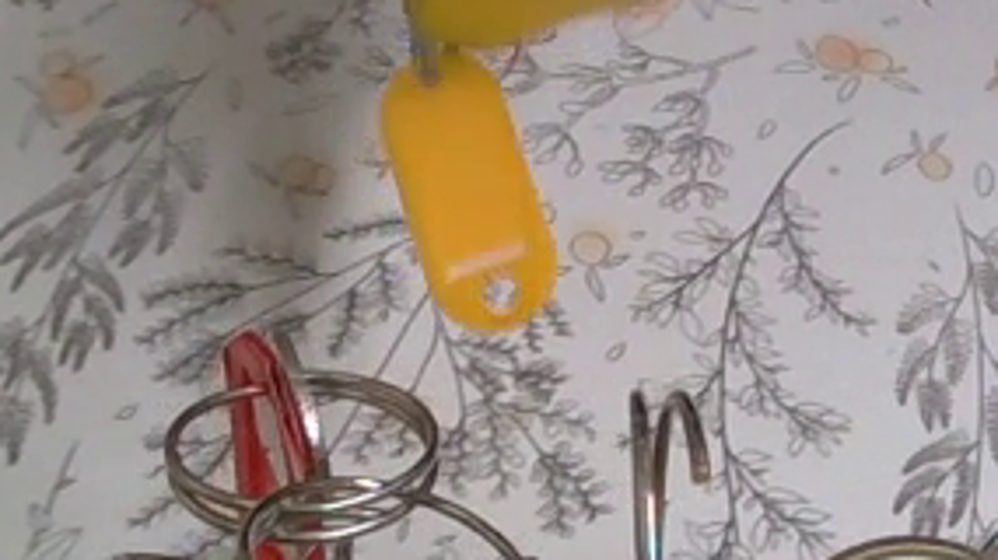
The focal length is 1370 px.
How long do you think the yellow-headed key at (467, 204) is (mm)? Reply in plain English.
The length of the yellow-headed key at (467, 204) is about 44 mm.
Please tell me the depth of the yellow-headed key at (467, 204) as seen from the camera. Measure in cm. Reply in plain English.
Seen from the camera, the yellow-headed key at (467, 204) lies at a depth of 22.4 cm.
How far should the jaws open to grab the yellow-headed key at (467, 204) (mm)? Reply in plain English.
The width across the yellow-headed key at (467, 204) works out to 21 mm.
